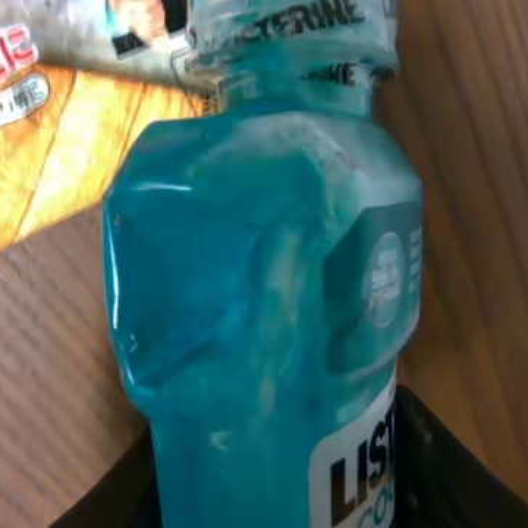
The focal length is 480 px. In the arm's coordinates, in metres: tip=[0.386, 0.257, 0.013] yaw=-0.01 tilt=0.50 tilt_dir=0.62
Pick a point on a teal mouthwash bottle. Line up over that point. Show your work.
Teal mouthwash bottle: at (248, 294)
Spot straight below the gripper: (273, 436)
Gap right in the image ≈ -0.015 m
Gap up in the image ≈ 0.036 m
Image right, in the arm's axes = (cos(yaw), sin(yaw)) = (cos(-0.01), sin(-0.01)) = (1.000, -0.010)
Image up, in the arm's axes = (-sin(yaw), cos(yaw)) = (0.010, 1.000)
Move = gap right × image right + gap up × image up = -0.015 × (1.000, -0.010) + 0.036 × (0.010, 1.000) = (-0.015, 0.036) m
New position = tip + move = (0.386, 0.257) + (-0.015, 0.036) = (0.371, 0.293) m
Distance to move = √((-0.015)² + 0.036²) = 0.039 m
Lined up to begin with (within 0.02 m)? 0.039 ≥ 0.02, so no
